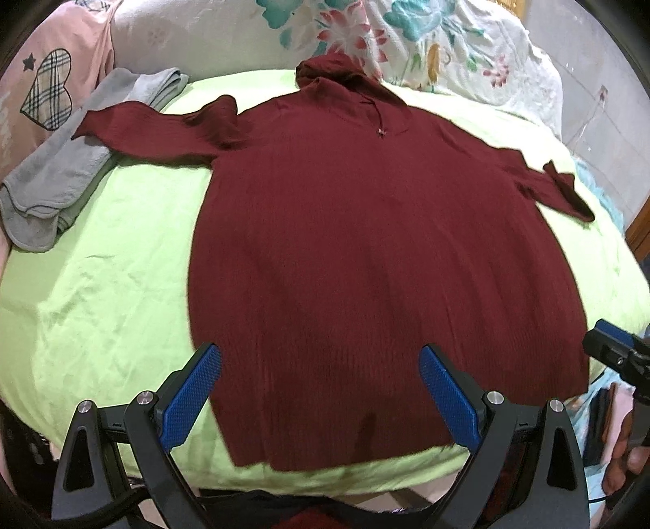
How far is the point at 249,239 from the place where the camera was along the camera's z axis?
0.225 metres

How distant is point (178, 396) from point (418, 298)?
0.194 meters

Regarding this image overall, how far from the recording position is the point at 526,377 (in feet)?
0.556

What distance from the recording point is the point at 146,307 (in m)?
0.185

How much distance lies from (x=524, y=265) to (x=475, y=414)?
266mm

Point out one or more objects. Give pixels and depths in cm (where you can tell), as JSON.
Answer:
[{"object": "floral blanket", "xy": [406, 37]}, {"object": "lime-green sheet", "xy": [106, 284], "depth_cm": 18.9}, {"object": "maroon hooded sweater", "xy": [365, 244], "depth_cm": 23.5}, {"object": "plaid heart", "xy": [48, 93]}, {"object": "folded grey garment", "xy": [61, 163]}]

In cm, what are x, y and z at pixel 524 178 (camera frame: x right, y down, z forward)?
(38.1, -18.1, 33.2)

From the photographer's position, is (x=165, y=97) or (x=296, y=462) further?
(x=165, y=97)

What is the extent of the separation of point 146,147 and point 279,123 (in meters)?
0.219

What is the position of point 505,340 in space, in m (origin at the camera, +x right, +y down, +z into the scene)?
(0.176, 0.062, 0.188)

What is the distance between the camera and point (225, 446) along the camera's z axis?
5.57 inches

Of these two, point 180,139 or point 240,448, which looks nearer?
point 240,448

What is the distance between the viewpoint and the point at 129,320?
0.578 ft

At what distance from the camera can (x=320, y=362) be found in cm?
17.5

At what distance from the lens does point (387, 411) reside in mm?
161

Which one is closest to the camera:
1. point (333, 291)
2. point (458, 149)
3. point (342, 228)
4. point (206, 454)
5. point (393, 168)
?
point (206, 454)

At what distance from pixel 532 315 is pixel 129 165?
1.913ft

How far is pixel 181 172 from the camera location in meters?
0.284
